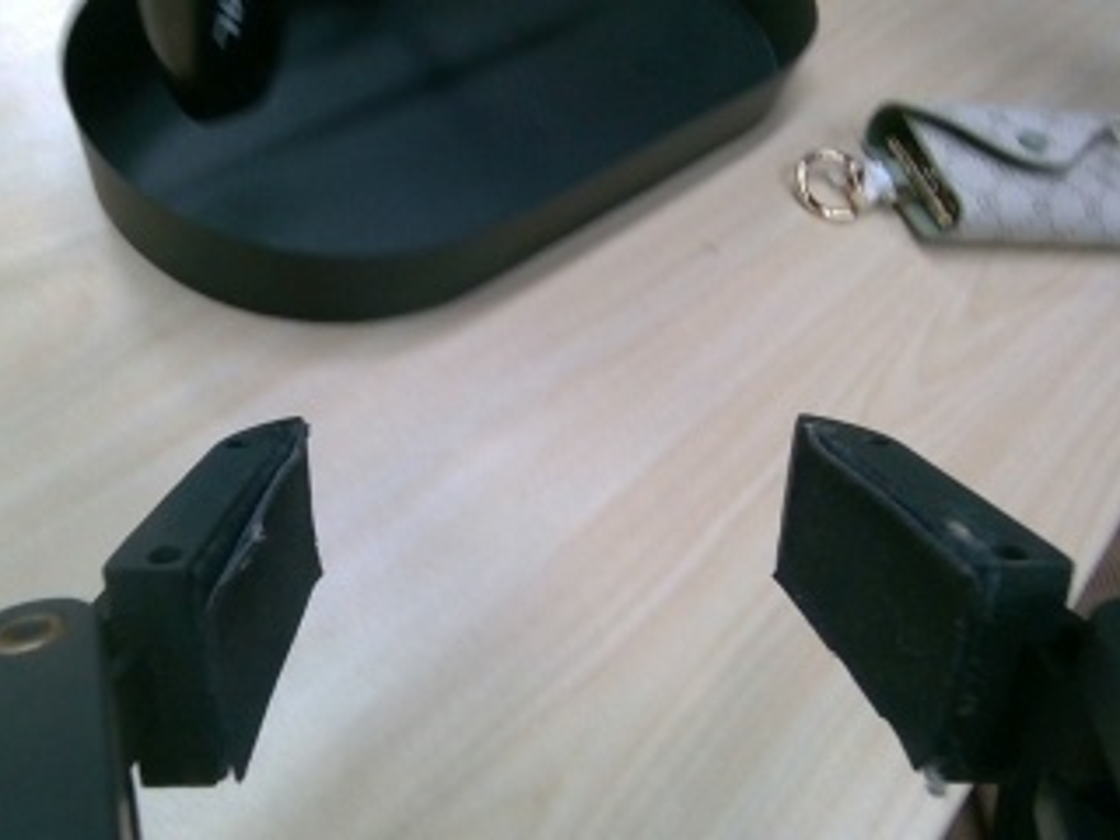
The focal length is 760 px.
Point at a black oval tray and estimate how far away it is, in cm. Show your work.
Position in the image: (463, 120)
Endpoints: (89, 159), (691, 159)
Size in pixels = 691 - 89 = 602 px
Real size: about 19.3 cm
Depth = focal length * real size / size in pixels = 760 * 19.3 / 602 = 24.4 cm
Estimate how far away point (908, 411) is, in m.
0.238
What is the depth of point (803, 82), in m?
0.326
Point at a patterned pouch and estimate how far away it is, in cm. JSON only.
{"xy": [992, 173], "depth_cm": 27.5}
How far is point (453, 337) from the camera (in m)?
0.222
